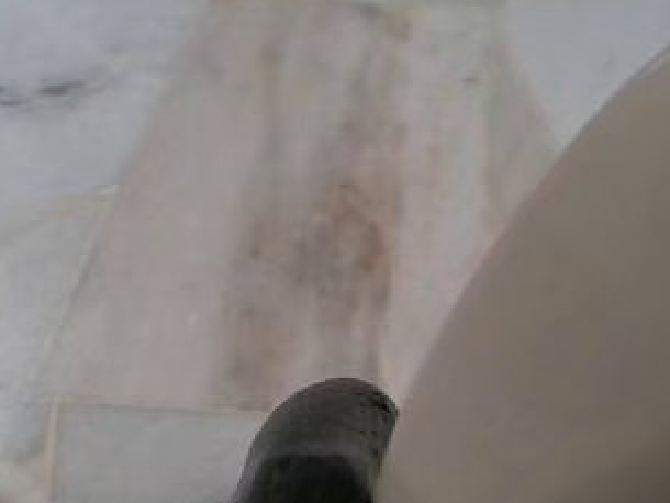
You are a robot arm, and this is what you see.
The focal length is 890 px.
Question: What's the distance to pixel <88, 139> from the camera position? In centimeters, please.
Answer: The depth of pixel <88, 139> is 71.2 cm.

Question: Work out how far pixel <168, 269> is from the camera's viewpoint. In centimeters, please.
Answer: Seen from the camera, pixel <168, 269> lies at a depth of 69.1 cm.

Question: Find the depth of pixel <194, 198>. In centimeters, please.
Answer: Relative to the camera, pixel <194, 198> sits at a depth of 70.6 cm.

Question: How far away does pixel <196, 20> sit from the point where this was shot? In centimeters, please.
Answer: The picture puts pixel <196, 20> at a depth of 74.0 cm.

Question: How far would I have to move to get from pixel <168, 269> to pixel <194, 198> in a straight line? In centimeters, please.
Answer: The Euclidean distance from pixel <168, 269> to pixel <194, 198> measures 6.0 cm.

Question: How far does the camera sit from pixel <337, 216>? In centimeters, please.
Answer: Seen from the camera, pixel <337, 216> lies at a depth of 71.0 cm.

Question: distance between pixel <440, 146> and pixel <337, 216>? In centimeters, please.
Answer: The actual distance between pixel <440, 146> and pixel <337, 216> is close to 10.2 cm.

